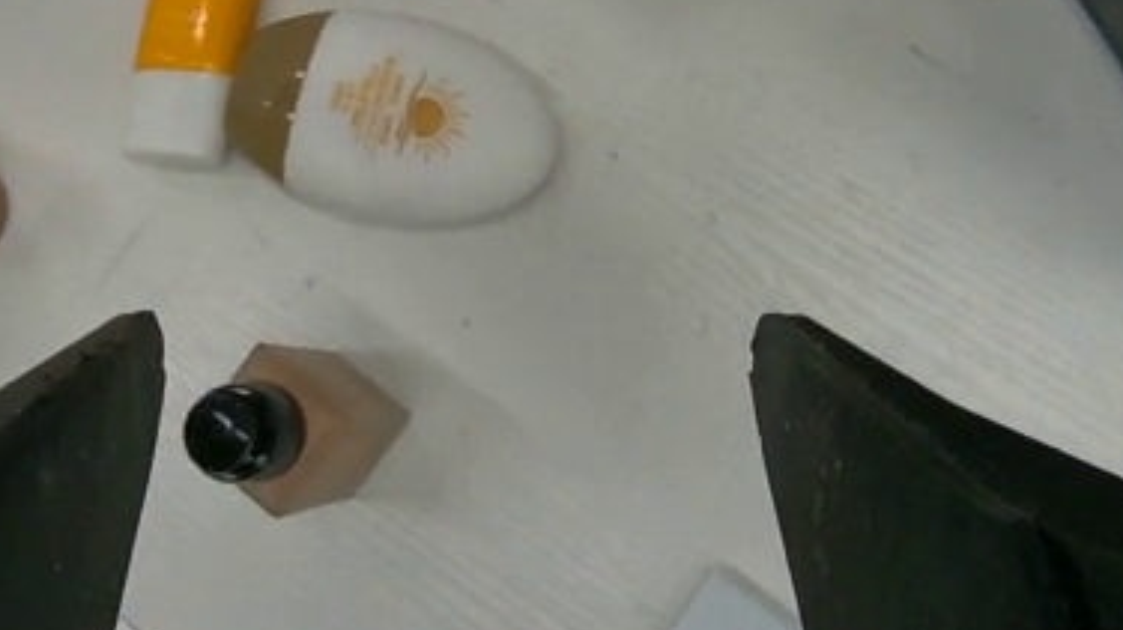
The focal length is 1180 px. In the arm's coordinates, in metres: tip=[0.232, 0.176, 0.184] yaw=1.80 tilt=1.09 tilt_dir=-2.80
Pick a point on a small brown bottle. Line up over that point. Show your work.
Small brown bottle: at (303, 425)
Where the gripper would land: (593, 395)
Offset right in the picture ≈ -0.062 m
Offset up in the picture ≈ -0.009 m
Picture right, in the arm's axes = (cos(yaw), sin(yaw)) = (cos(1.80), sin(1.80)) = (-0.227, 0.974)
Picture up, in the arm's axes = (-sin(yaw), cos(yaw)) = (-0.974, -0.227)
Move = offset right · picture right + offset up · picture up = -0.062 · (-0.227, 0.974) + (-0.009) · (-0.974, -0.227) = (0.023, -0.058) m
New position = tip + move = (0.232, 0.176) + (0.023, -0.058) = (0.255, 0.118) m
Length of the move = √(0.023² + (-0.058)²) = 0.062 m
Lined up to begin with (within 0.02 m)? 0.062 ≥ 0.02, so no
